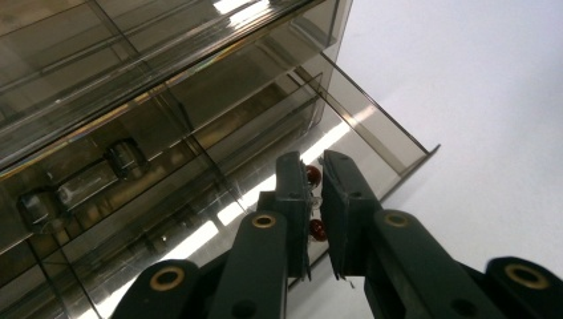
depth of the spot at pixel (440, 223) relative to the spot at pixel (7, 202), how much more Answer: approximately 96 millimetres
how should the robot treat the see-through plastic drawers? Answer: gently, so they don't crack or scratch
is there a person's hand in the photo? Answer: no, there's no hand in view
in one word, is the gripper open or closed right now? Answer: closed
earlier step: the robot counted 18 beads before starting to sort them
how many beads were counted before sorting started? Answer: 18 beads were counted before sorting started.
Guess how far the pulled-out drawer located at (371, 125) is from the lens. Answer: approximately 197 millimetres
